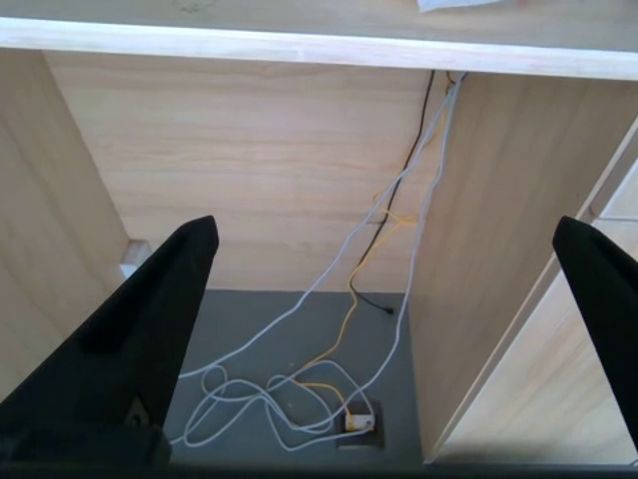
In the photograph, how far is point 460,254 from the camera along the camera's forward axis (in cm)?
77.4

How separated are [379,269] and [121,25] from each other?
984 millimetres

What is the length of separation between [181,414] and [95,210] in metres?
0.51

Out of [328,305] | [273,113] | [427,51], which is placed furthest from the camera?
[328,305]

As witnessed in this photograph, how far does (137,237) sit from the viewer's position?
46.33 inches

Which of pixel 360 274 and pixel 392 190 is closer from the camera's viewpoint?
pixel 392 190

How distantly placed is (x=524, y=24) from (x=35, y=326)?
896mm

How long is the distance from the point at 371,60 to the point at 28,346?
83.2 cm

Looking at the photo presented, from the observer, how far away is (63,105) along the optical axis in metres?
0.90

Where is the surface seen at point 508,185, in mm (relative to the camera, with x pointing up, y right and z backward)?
(72, 253, -579)

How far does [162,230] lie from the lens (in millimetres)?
1154

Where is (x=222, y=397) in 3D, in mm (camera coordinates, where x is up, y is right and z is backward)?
(-383, -229, -1112)

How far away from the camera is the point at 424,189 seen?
984 mm

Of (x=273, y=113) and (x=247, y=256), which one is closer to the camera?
(x=273, y=113)

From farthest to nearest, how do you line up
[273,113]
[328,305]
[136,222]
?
[328,305], [136,222], [273,113]

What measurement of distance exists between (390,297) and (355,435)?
38.7 cm

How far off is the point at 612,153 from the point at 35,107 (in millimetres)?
882

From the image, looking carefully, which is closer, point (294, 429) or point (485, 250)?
point (485, 250)

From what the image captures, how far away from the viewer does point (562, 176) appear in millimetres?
436

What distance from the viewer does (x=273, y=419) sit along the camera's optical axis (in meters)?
1.07

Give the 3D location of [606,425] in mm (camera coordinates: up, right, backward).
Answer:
(-311, 482, -710)

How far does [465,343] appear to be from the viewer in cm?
71.9

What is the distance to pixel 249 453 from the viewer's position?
3.389 feet
